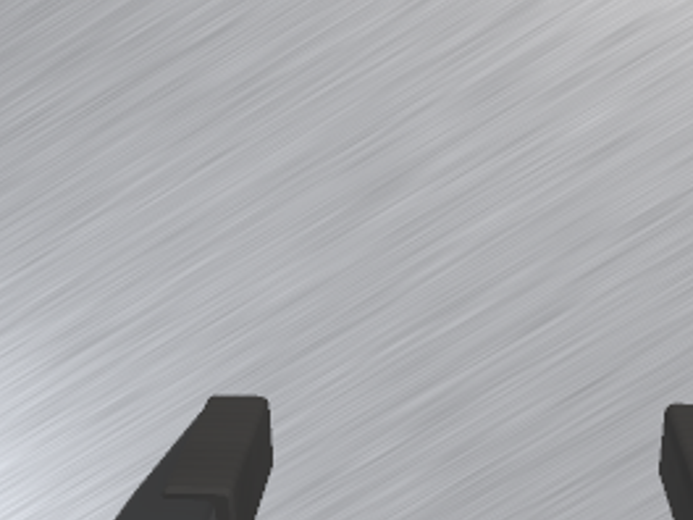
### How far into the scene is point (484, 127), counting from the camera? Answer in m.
0.192 m

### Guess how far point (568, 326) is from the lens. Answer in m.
0.189 m

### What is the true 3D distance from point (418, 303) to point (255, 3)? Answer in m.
0.076 m

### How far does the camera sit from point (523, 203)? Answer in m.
0.191 m

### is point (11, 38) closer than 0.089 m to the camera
no

